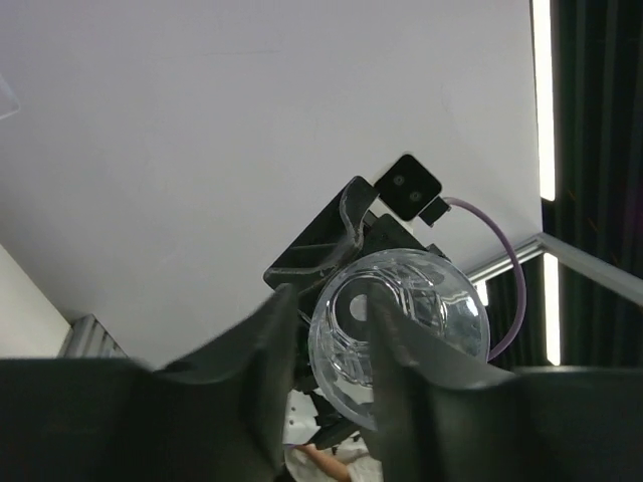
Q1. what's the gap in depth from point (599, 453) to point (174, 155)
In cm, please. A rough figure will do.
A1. Along the viewing axis, point (174, 155) lies beyond point (599, 453) by 59 cm.

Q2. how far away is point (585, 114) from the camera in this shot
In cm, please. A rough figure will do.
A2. Point (585, 114) has a depth from the camera of 202 cm.

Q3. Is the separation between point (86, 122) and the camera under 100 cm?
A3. Yes.

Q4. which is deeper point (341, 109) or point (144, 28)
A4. Between point (144, 28) and point (341, 109), the one that lies farther from the camera is point (341, 109).

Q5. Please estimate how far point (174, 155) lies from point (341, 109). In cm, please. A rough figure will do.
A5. The distance of point (174, 155) from point (341, 109) is about 28 cm.

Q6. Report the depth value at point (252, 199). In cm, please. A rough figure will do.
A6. Relative to the camera, point (252, 199) sits at a depth of 69 cm.

